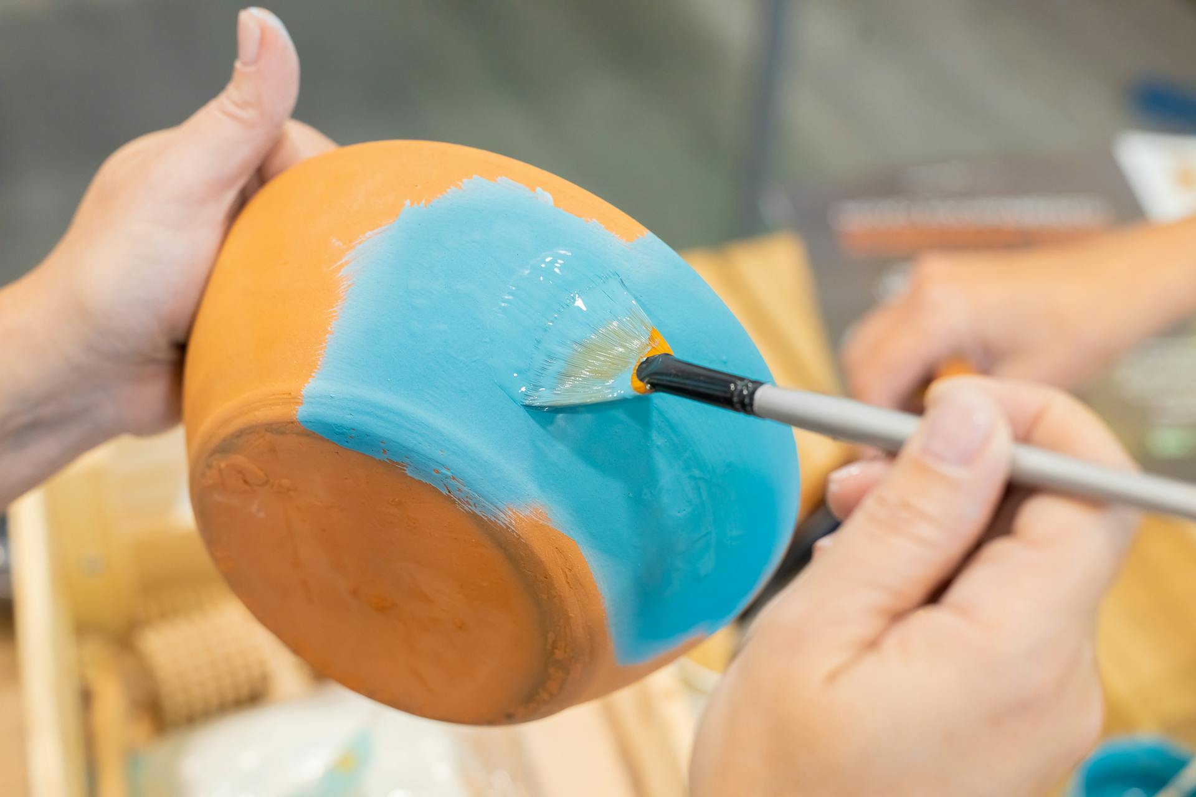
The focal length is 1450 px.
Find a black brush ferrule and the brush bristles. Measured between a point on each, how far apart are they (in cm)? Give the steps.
Black brush ferrule: pixel (697, 383), depth ≈ 35.3 cm
Brush bristles: pixel (590, 349), depth ≈ 35.4 cm
Offset in the image plane ≈ 2.7 cm
Depth offset = 35.4 − 35.3 = 0.1 cm
Straight-line distance = √(offset in the image plane² + depth offset²) = √(2.7² + 0.1²) = 2.7 cm
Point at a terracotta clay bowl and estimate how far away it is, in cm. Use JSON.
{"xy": [448, 452], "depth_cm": 35.2}
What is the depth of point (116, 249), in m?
0.450
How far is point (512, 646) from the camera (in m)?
0.388
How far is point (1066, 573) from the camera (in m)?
0.375
